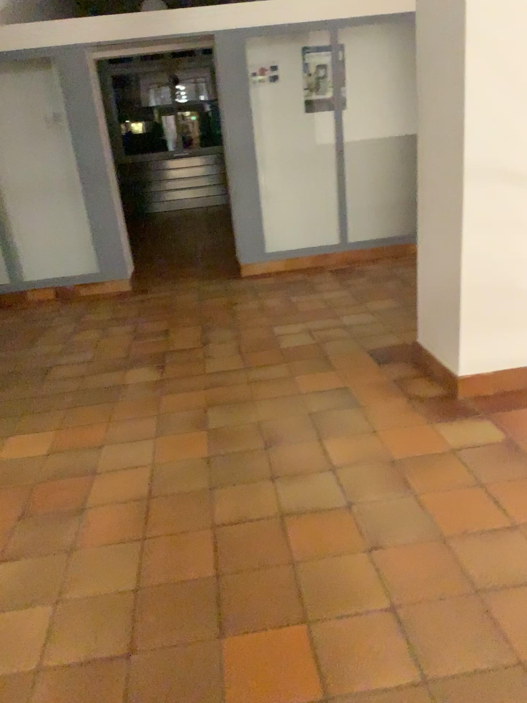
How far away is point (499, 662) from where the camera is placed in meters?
1.49

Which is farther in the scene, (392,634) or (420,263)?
(420,263)

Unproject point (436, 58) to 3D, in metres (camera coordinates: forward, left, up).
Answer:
(2.48, -0.74, 1.22)

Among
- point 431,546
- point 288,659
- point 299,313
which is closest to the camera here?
point 288,659

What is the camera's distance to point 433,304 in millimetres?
3055

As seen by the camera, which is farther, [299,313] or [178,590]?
[299,313]

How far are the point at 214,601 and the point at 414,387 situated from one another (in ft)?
5.37

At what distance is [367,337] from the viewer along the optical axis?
12.3 feet

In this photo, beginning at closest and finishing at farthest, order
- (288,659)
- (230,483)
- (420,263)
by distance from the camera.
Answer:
(288,659) → (230,483) → (420,263)

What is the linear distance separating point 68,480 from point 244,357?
146 cm

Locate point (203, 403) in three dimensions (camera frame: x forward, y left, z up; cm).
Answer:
(309, 31, -32)

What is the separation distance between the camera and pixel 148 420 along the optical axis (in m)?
2.97

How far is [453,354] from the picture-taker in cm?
287

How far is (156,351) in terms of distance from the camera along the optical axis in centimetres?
393

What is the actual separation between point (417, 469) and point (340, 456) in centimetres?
33

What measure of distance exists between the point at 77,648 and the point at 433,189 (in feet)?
7.92

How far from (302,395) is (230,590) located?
1383 millimetres

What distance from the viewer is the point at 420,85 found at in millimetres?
2611

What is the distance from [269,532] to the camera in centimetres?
205

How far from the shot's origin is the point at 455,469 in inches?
90.2

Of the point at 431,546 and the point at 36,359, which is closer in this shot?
the point at 431,546

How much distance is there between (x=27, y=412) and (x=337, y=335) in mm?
1962

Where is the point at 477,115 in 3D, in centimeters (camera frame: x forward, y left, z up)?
(249, -92, 98)
